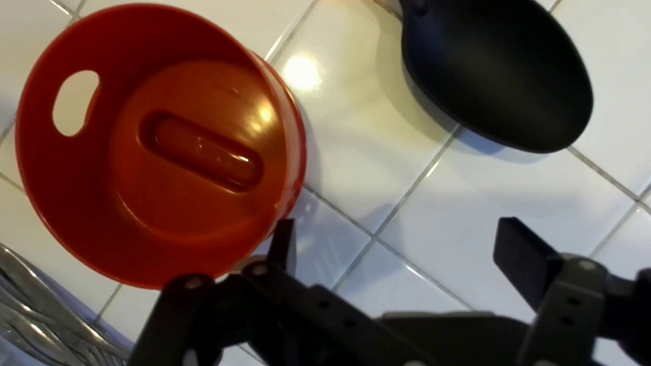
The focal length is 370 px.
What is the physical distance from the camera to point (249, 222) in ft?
0.716

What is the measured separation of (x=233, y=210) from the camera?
0.219 meters

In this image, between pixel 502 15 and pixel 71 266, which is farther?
pixel 71 266

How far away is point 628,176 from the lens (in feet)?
0.715

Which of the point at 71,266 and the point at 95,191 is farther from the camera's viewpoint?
the point at 71,266

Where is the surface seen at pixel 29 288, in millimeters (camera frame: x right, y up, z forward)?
(-193, -67, 242)

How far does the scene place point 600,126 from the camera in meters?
0.215

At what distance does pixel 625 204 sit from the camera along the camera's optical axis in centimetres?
22.0

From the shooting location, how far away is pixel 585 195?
221 millimetres

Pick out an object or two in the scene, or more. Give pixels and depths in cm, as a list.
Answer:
- cup (193, 92): 21.0 cm

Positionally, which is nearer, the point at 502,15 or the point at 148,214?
the point at 502,15

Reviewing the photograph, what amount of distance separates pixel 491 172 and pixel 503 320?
144 mm

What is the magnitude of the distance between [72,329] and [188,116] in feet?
0.525

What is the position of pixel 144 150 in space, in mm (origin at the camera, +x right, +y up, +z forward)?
(-106, 20, 216)

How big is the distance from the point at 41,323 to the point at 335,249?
19.7 cm

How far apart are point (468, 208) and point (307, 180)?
0.323 ft

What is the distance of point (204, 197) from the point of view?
21.9cm

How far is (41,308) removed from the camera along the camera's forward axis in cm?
24.2
